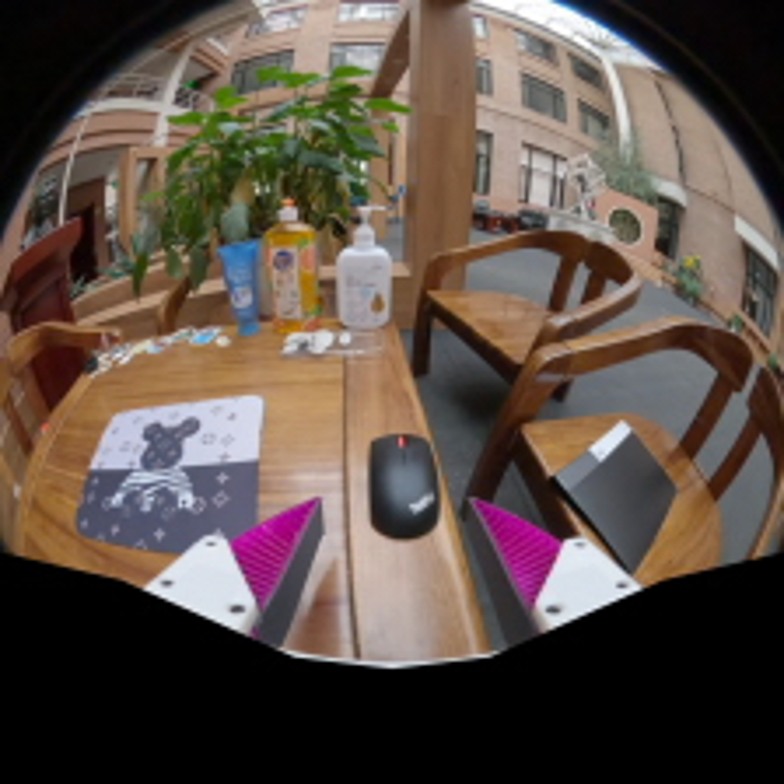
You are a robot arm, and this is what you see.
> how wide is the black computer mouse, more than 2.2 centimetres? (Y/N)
Y
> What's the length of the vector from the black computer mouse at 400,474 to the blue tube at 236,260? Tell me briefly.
approx 41.3 centimetres
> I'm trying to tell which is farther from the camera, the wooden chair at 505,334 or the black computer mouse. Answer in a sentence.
The wooden chair is the more distant one.
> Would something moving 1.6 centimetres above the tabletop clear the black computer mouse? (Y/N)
N
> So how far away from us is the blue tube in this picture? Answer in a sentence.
It's about 41.1 centimetres away.
